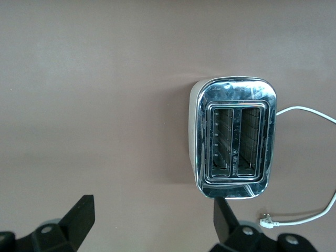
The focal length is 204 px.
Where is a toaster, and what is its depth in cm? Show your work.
Position in the image: (234, 136)
Edges: (232, 76), (232, 198)
Size in the image = 198 − 76 = 122 px
Actual size ≈ 24.3 cm
Depth = focal length × actual size / size in the image = 204 × 24.3 / 122 = 40.6 cm
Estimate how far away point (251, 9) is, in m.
0.507
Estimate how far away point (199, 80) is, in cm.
54.5
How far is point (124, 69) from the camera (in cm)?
54.0
